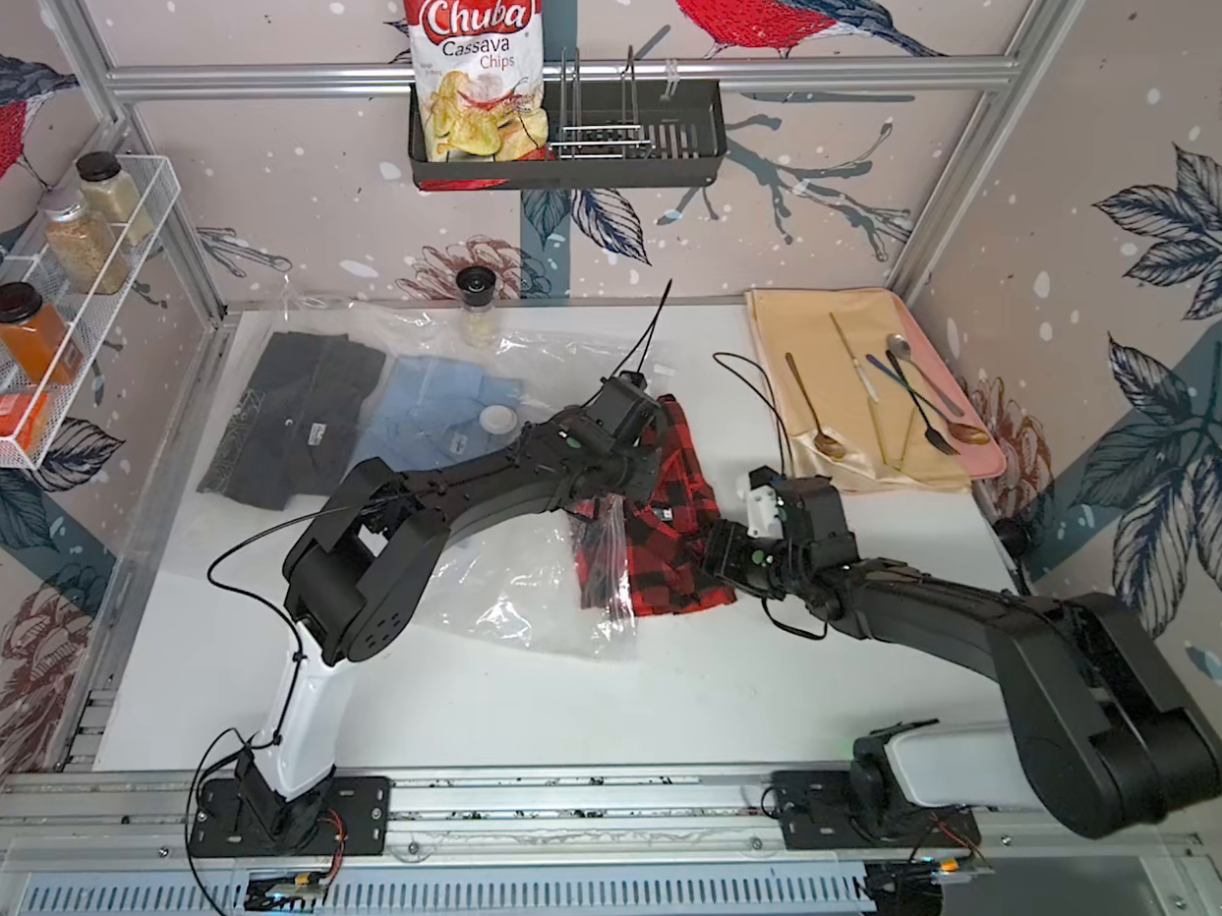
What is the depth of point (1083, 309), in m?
0.874
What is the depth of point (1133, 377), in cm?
80.4
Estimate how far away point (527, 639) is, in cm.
85.6
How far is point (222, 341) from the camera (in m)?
1.230
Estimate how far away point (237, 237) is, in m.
1.189
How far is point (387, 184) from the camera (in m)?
1.127
